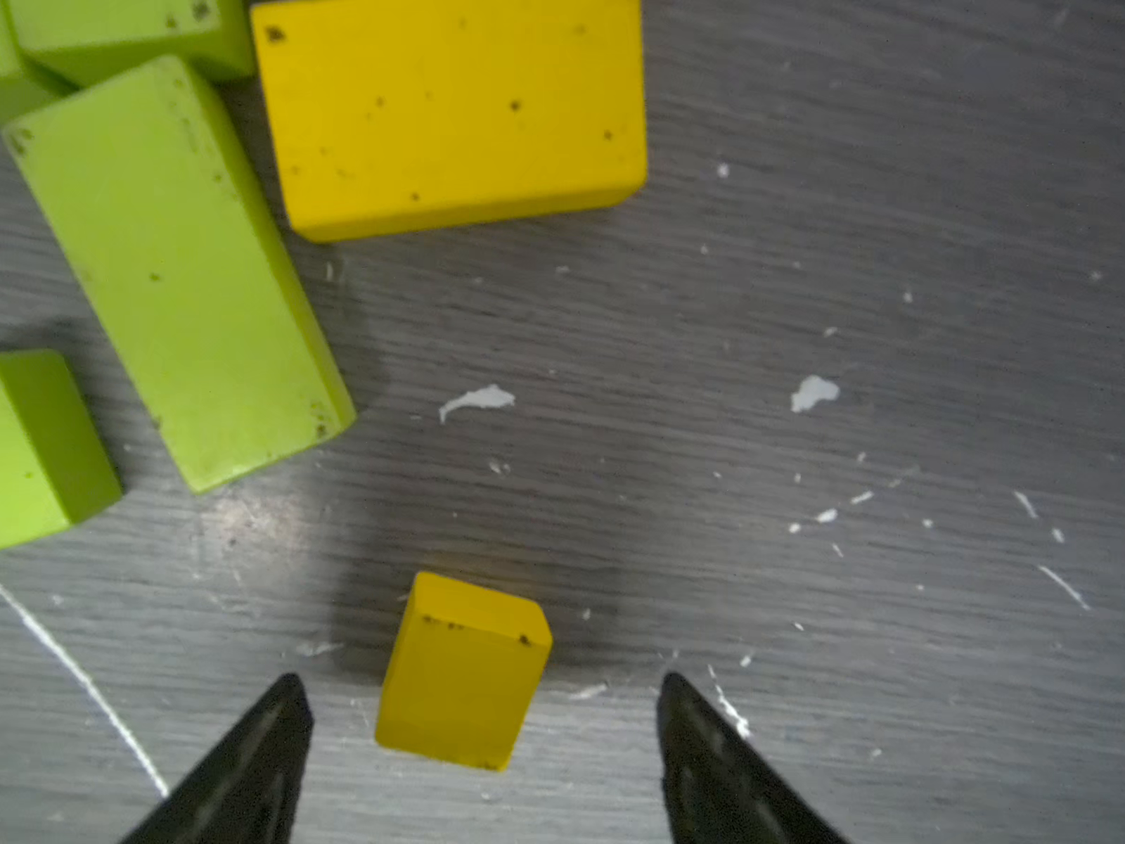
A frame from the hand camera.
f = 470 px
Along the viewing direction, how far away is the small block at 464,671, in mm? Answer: 94 millimeters
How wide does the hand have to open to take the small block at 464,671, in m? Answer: 0.030 meters
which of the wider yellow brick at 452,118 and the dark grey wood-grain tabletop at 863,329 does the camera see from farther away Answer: the dark grey wood-grain tabletop
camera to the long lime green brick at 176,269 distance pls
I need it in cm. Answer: 7.8 centimeters
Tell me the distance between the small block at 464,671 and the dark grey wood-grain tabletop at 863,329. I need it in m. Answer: 0.108 meters
